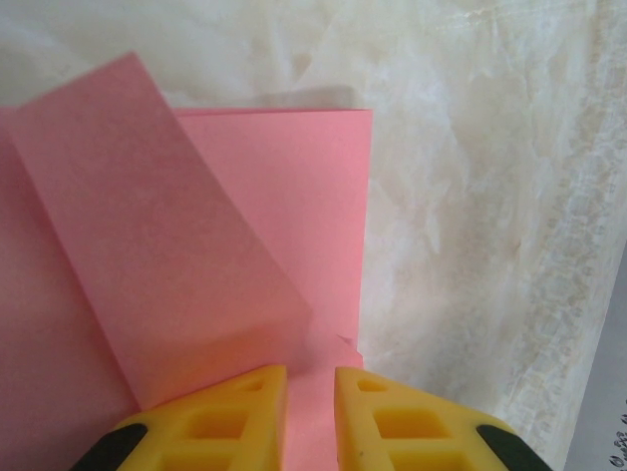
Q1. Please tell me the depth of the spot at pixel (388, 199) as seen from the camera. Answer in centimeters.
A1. It's roughly 11.1 centimeters from the lens.

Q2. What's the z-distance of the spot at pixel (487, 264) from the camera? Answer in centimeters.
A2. 17.4 centimeters.

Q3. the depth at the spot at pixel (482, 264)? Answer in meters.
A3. 0.169 meters, roughly.

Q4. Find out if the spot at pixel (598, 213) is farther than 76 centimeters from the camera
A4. No.

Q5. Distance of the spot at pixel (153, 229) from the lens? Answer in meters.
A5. Estimated at 0.074 meters.

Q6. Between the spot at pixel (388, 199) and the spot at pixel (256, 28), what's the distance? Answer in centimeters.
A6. About 5.7 centimeters, straight-line.

